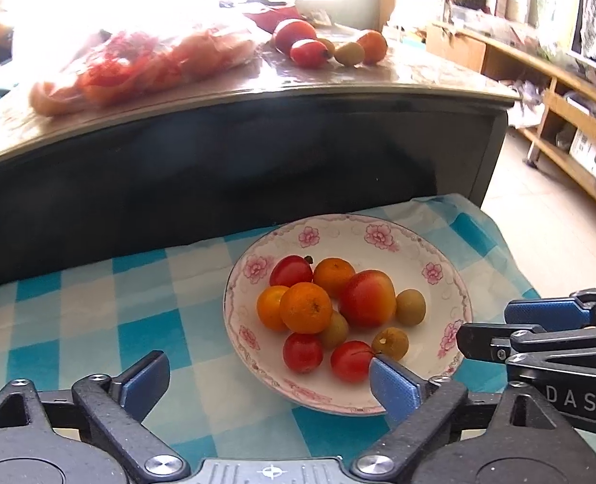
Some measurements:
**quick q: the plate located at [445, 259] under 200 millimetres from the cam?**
no

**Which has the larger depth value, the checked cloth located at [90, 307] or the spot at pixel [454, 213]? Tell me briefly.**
Looks like the spot at pixel [454, 213].

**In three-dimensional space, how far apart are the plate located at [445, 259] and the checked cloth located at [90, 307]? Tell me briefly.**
Around 297 millimetres.

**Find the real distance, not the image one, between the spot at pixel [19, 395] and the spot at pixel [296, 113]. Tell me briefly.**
Roughly 256 millimetres.

